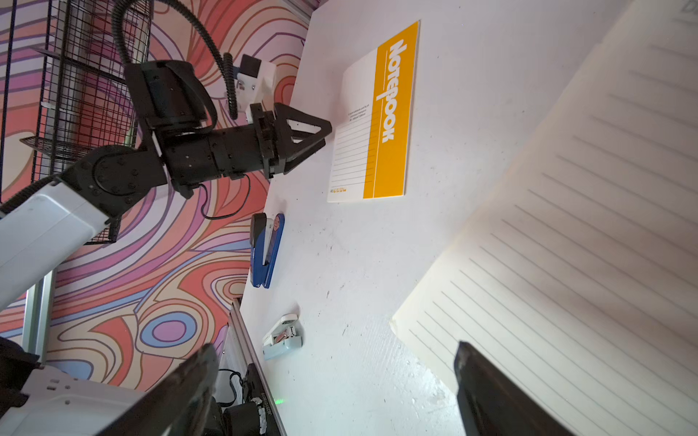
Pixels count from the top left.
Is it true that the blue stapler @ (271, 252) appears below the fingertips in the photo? no
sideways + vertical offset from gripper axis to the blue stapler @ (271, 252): left by 14.6 centimeters, down by 20.0 centimeters
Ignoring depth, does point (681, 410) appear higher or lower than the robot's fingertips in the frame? lower
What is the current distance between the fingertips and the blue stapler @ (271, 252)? 44.0 centimeters
